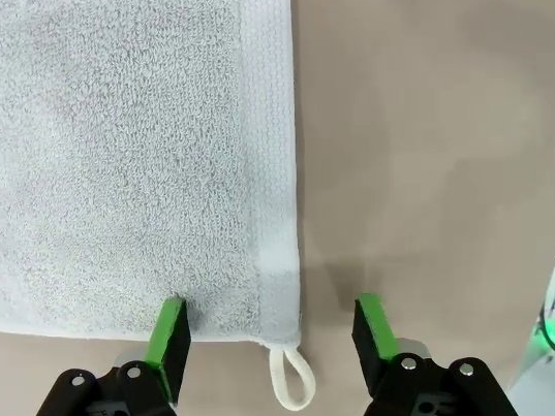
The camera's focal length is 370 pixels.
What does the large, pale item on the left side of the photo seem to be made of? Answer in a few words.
Soft terry cloth
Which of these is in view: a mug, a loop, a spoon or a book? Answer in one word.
Loop
need distance the towel seen at (x=117, y=131) to the spot at pixel (x=414, y=290)
Just about 137 millimetres.
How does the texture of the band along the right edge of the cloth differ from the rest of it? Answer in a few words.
It's flatter and less fluffy
Length of the straight line joining the spot at pixel (x=289, y=364) and the spot at pixel (x=215, y=237)?
~74 millimetres
the depth at the spot at pixel (x=226, y=7)?
Roughly 114 millimetres.
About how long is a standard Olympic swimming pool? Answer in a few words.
50 metres
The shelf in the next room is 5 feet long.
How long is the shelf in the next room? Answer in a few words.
5 feet
